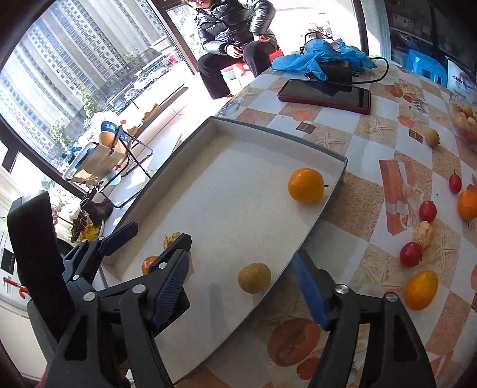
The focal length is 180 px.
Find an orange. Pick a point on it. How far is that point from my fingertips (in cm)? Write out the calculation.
Where the fingertips would meet: at (242, 254), depth ≈ 12.9 cm
Orange: at (306, 185), depth ≈ 15.8 cm
Ahead = object depth − fingertip depth = 15.8 − 12.9 = 2.9 cm
Right of the fingertips ≈ 5.8 cm
Down from the fingertips ≈ -5.3 cm
Total distance = √(ahead² + right² + down²) = √(2.9² + 5.8² + (-5.3)²) = 8.4 cm
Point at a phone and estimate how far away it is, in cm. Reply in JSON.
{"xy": [324, 95], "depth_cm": 24.1}
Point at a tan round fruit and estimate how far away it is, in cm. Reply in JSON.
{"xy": [254, 278], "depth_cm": 14.2}
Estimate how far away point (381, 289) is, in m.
0.115
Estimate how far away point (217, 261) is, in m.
0.183
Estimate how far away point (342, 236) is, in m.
0.153
